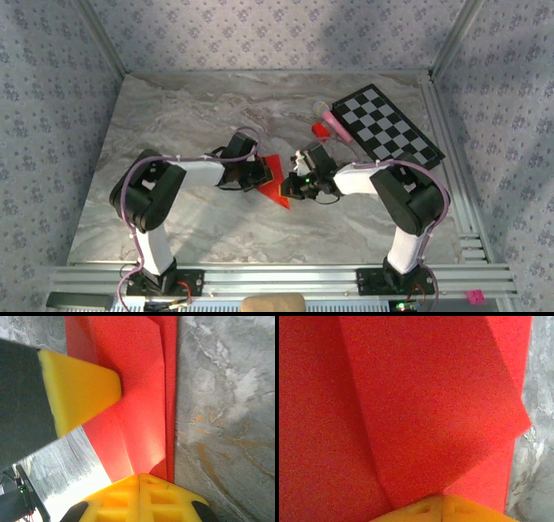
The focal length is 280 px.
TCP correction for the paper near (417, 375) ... Left by 0.006 metres / up by 0.046 metres
